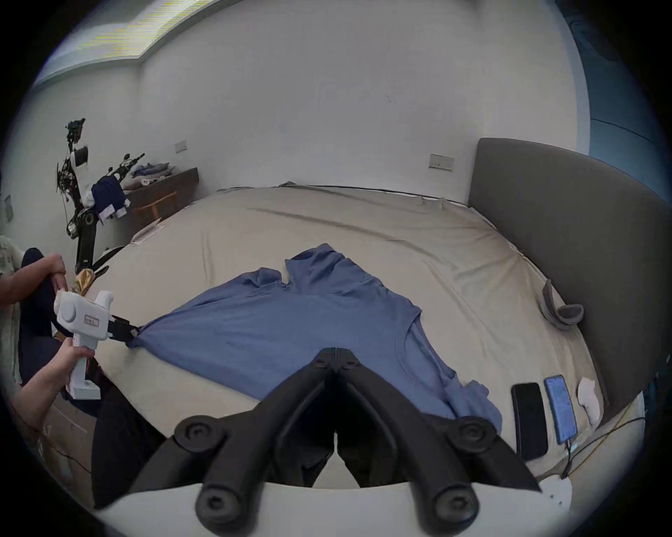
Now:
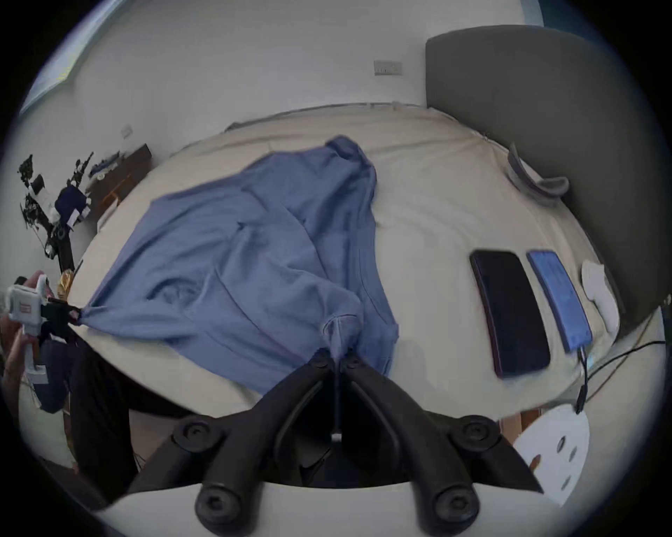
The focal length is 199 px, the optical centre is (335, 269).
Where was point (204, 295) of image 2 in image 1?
hidden
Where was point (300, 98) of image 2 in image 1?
[356, 175]
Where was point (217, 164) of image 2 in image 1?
[287, 239]
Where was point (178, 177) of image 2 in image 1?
[237, 232]
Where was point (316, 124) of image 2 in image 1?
[380, 220]
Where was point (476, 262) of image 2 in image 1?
[513, 392]
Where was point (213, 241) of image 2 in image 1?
hidden
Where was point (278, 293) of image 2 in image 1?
hidden
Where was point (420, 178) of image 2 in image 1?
[481, 314]
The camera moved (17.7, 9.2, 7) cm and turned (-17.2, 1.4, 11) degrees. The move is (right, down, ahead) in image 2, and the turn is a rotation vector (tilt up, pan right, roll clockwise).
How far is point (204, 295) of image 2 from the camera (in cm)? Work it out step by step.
In image 1: hidden, so can't triangulate
Estimated depth ≈ 20.0 cm
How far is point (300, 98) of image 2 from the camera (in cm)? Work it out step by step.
In image 1: (356, 175)
Lens distortion: too large to triangulate
Estimated depth ≈ 95.3 cm
